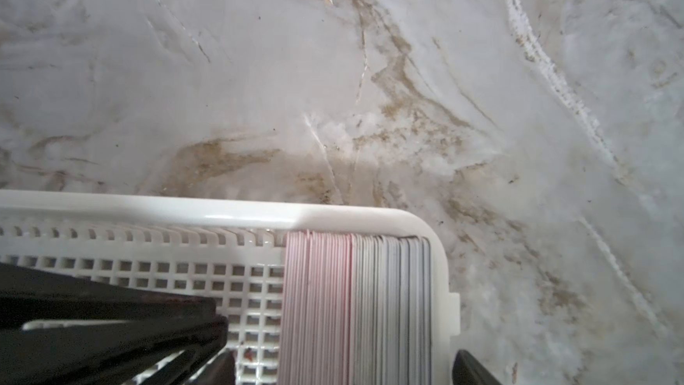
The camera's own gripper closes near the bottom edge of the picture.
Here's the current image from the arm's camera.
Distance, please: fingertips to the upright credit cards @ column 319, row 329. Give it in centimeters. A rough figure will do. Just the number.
3

